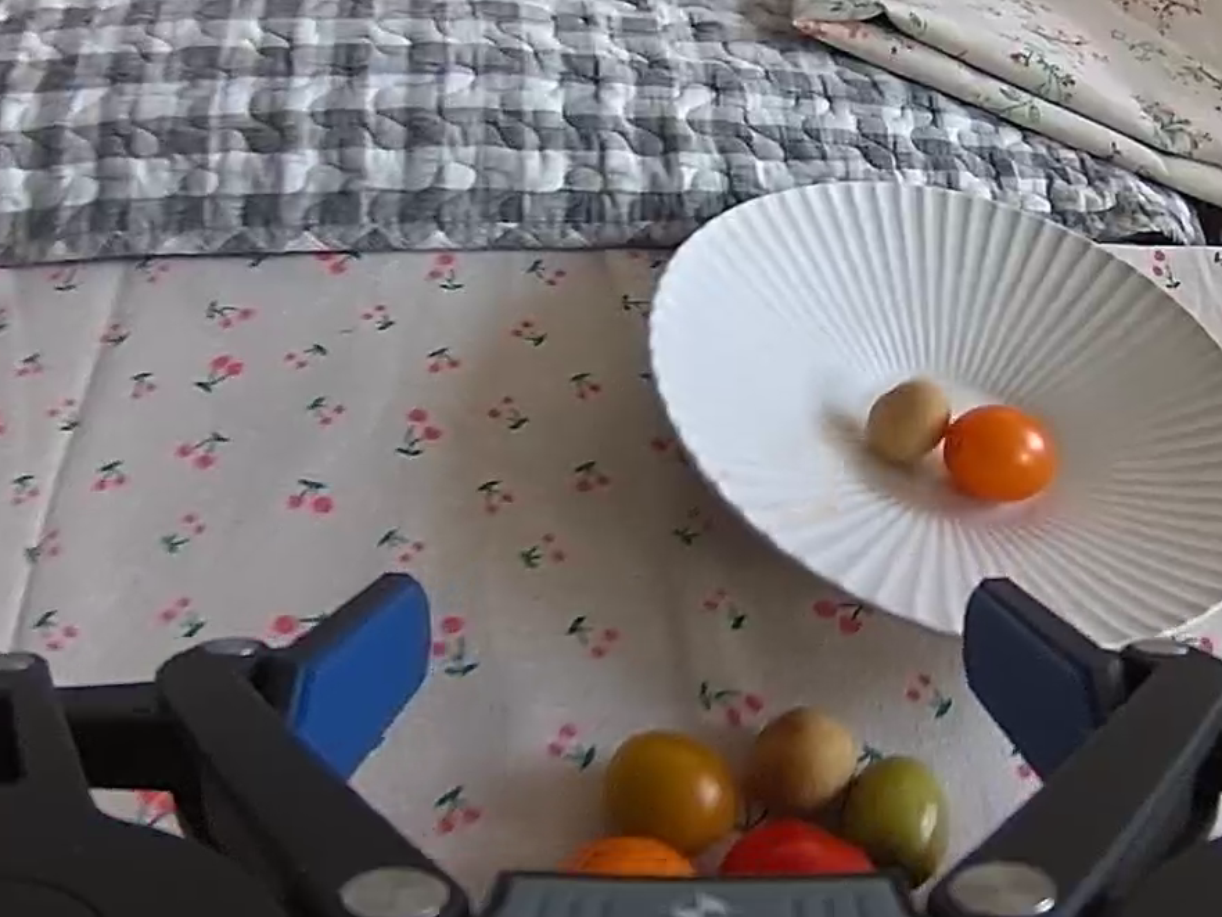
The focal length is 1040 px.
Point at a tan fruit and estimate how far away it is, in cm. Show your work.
Location: (906, 419)
Opposite edges: (874, 457), (939, 387)
Size in the image = sqrt((939 - 874)**2 + (457 - 387)**2) = 96 px
Actual size ~ 3.2 cm
Depth = focal length * actual size / size in the image = 1040 * 3.2 / 96 = 34.7 cm
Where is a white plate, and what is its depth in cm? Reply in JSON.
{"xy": [852, 279], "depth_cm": 38.2}
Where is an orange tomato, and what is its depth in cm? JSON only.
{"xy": [996, 450], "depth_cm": 32.0}
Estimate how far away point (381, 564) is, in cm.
28.4
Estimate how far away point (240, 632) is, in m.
0.259
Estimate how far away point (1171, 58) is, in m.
0.541
